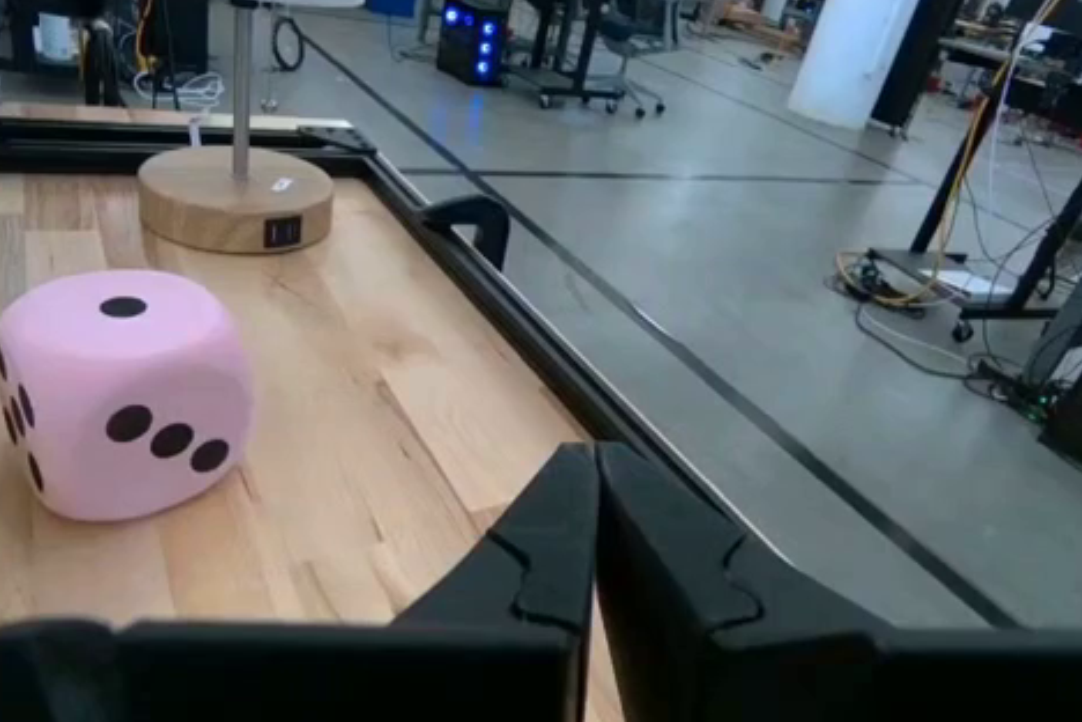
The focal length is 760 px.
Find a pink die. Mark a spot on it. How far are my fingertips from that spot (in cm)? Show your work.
Where the fingertips would meet: at (595, 471), depth ~ 10.9 cm
Pink die: at (121, 362), depth ~ 27.4 cm
Ahead = object depth - fingertip depth = 27.4 - 10.9 = 16.5 cm
Right of the fingertips ~ -15.7 cm
Down from the fingertips ~ -1.2 cm
Total distance = sqrt(ahead**2 + right**2 + down**2) = sqrt(16.5**2 + (-15.7)**2 + (-1.2)**2) = 22.8 cm
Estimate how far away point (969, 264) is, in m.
3.41
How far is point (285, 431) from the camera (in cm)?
38.0
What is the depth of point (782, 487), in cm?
191.8
